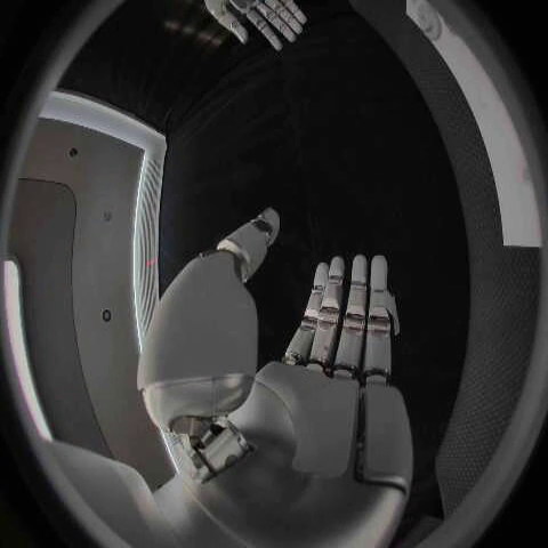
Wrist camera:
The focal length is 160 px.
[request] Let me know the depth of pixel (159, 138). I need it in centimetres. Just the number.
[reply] 112.0
